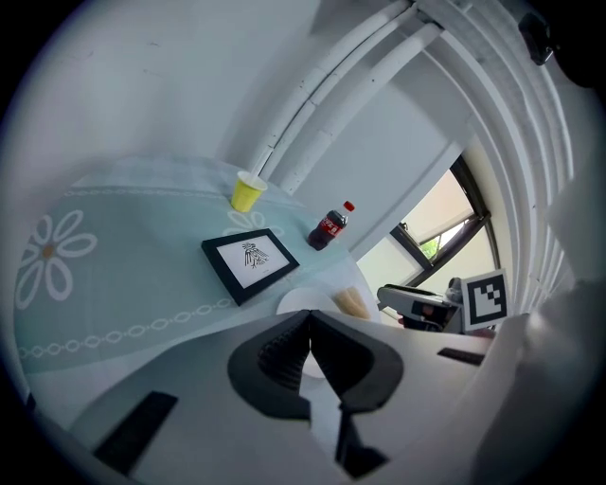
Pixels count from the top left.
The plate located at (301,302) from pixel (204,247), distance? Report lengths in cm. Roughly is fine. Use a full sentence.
As the crow flies, the plate located at (301,302) to pixel (204,247) is 19 centimetres.
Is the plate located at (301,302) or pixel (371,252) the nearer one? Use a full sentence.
Of the plate located at (301,302) and pixel (371,252), the camera is closer to the plate located at (301,302).
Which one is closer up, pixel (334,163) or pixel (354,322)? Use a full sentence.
Weighing pixel (334,163) against pixel (354,322) for camera distance, the nearer is pixel (354,322).
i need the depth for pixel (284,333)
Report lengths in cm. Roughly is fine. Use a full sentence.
From the viewpoint of this photo, pixel (284,333) is 7 centimetres away.
